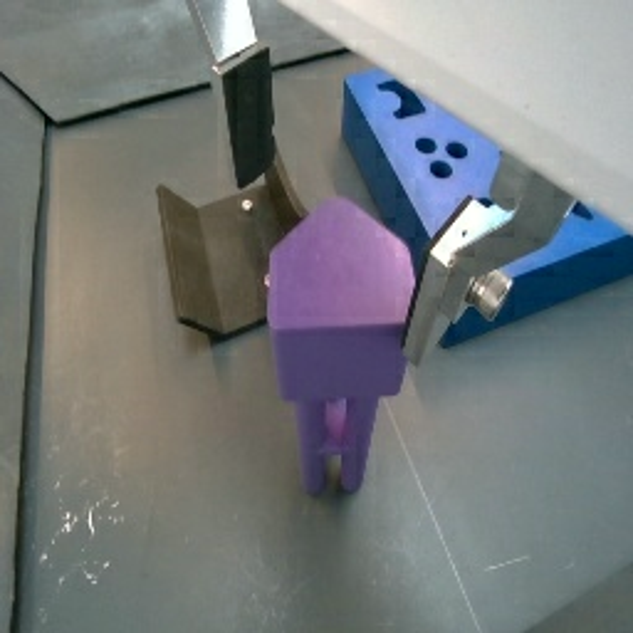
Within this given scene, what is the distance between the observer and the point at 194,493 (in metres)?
0.256

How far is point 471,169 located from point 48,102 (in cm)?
46.5

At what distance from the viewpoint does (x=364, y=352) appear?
0.470ft

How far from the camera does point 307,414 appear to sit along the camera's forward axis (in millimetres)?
188

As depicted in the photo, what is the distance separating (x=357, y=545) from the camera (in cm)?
23.9

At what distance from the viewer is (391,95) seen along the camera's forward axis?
1.225ft

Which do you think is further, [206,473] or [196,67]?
[196,67]

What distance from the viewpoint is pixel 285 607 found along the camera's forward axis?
0.225 metres

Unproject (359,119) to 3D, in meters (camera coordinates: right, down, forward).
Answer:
(0.049, -0.143, 0.372)

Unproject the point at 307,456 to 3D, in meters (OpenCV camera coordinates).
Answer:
(-0.001, 0.059, 0.218)

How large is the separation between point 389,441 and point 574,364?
15.3cm

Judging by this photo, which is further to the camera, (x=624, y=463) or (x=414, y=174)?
(x=414, y=174)

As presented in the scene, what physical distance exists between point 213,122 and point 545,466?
41.1cm

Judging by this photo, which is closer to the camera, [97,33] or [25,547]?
[25,547]

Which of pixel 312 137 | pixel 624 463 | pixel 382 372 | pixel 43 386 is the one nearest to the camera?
pixel 382 372

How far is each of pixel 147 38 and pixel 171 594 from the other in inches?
17.85

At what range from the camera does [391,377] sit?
155mm

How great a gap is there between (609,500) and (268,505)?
0.722 ft

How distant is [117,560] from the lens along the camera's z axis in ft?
0.783

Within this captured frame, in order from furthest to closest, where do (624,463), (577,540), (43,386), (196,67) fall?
(196,67) > (43,386) > (624,463) > (577,540)

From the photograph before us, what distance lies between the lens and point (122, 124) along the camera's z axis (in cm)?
45.0

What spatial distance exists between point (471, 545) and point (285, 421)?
0.134m

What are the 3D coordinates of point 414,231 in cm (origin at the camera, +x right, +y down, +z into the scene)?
(8.4, -5.1, 30.8)
